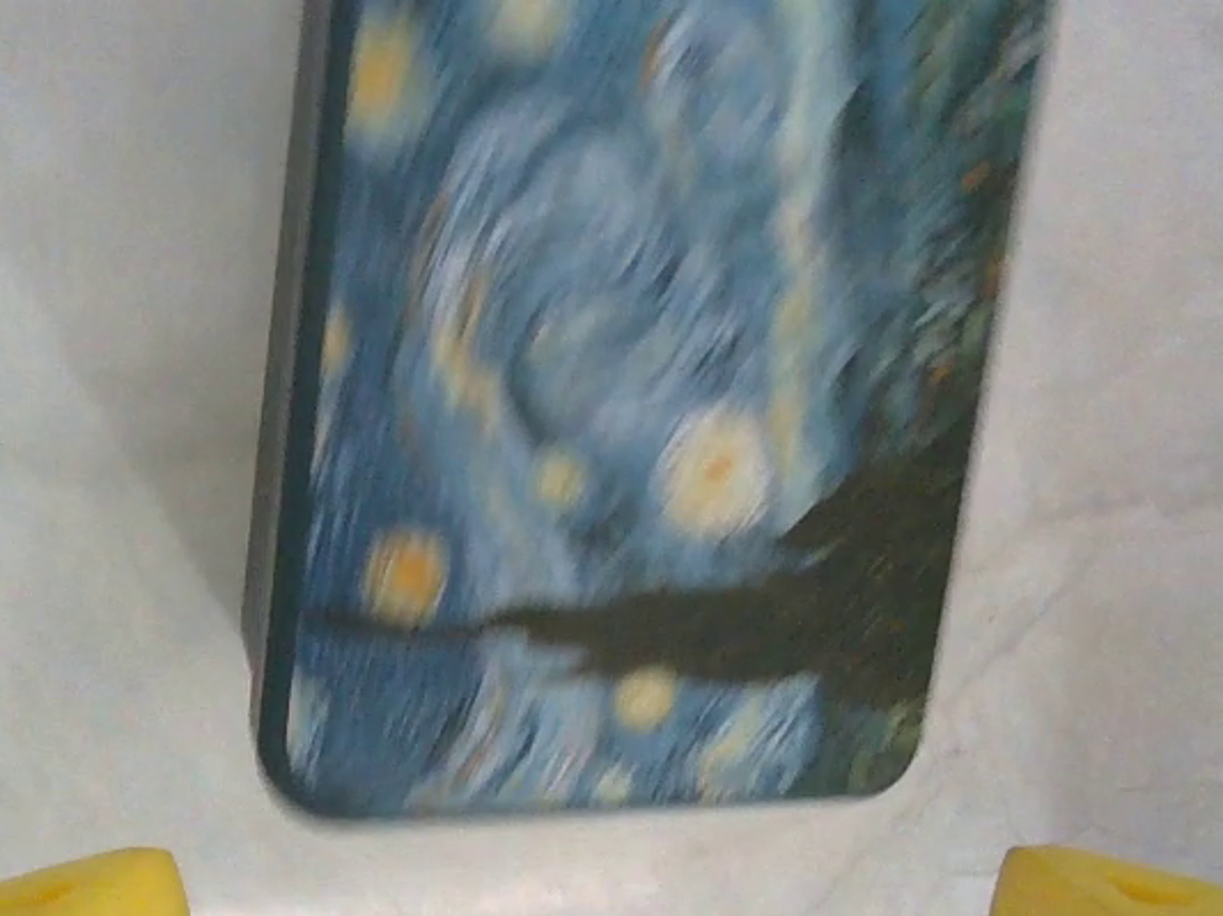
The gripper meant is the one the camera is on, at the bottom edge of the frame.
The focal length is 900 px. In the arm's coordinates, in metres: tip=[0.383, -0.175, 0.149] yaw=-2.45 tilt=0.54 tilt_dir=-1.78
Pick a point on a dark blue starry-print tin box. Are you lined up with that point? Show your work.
Dark blue starry-print tin box: pixel (643, 269)
Spot straight below the gripper: (442, 741)
Gap right in the picture ≈ 0.034 m
Gap up in the picture ≈ 0.073 m
Picture right, in the arm's axes = (cos(yaw), sin(yaw)) = (cos(-2.45), sin(-2.45)) = (-0.770, -0.638)
Picture up, in the arm's axes = (-sin(yaw), cos(yaw)) = (0.638, -0.770)
Move = gap right * picture right + gap up * picture up = 0.034 * (-0.770, -0.638) + 0.073 * (0.638, -0.770) = (0.020, -0.078) m
Target = tip + move = (0.383, -0.175) + (0.020, -0.078) = (0.403, -0.253) m
Distance to move = sqrt(0.020^2 + (-0.078)^2) = 0.081 m
Lined up (within 0.02 m)? 0.081 >= 0.02, so no
